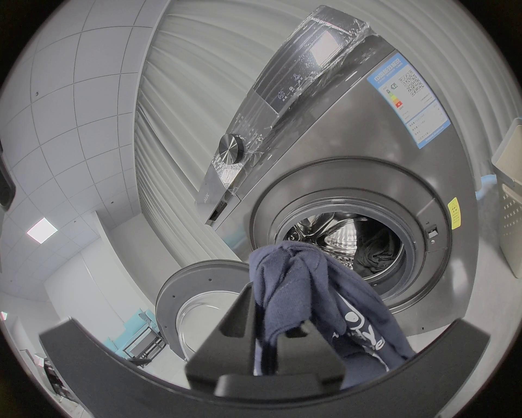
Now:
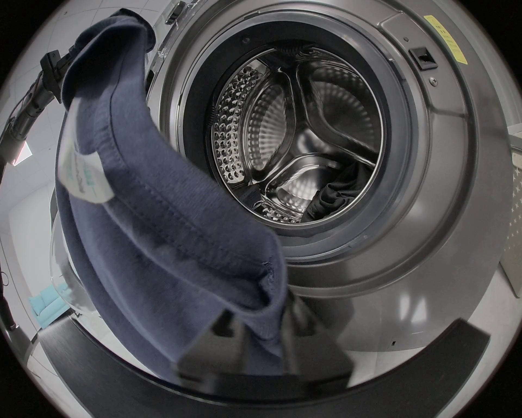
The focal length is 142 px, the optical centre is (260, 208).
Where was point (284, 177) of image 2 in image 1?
[330, 230]
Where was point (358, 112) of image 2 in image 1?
hidden
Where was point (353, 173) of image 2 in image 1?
[385, 238]
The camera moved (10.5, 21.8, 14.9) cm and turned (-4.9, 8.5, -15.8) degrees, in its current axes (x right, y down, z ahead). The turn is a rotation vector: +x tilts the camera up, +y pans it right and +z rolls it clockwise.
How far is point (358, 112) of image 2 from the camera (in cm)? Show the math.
Same point in image 1: hidden, so can't triangulate
Estimated depth ≈ 28.8 cm
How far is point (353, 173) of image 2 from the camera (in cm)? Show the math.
Same point in image 1: (385, 238)
Lens distortion: too large to triangulate
Estimated depth ≈ 24.2 cm
